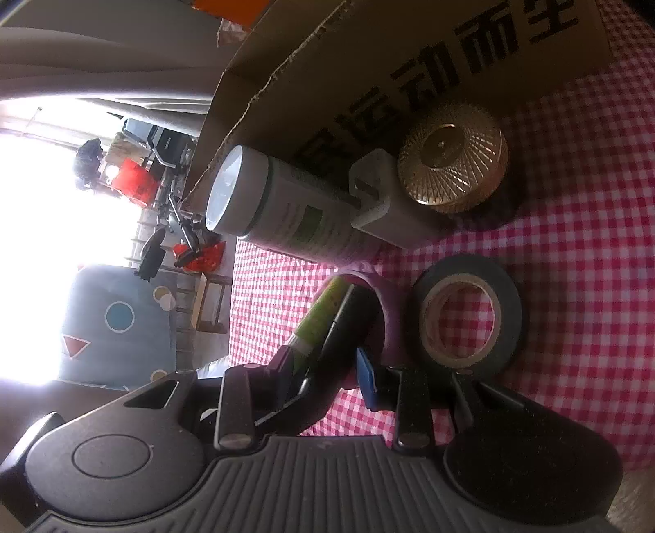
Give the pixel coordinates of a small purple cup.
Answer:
[389, 324]

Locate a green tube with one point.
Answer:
(323, 311)

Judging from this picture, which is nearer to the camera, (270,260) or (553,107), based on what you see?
(553,107)

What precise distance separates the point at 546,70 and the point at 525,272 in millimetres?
106

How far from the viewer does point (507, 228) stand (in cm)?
12.8

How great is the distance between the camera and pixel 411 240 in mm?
162

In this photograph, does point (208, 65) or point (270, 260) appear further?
point (208, 65)

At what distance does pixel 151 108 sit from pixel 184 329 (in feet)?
4.77

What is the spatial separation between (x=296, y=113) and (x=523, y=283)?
0.444 ft

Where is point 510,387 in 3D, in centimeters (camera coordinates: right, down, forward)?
(8.2, 4.8, 11.2)

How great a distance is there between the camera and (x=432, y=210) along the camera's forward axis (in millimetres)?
150

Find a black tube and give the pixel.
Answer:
(348, 324)

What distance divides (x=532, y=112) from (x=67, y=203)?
2382mm

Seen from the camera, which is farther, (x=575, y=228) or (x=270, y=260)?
(x=270, y=260)

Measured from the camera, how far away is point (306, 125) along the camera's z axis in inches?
5.71

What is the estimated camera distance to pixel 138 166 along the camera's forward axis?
1.50m

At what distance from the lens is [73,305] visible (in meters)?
1.46

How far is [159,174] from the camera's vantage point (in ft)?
5.01

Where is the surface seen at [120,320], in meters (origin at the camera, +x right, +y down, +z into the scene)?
(-1.328, 0.265, 1.656)

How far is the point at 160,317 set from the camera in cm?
184.4
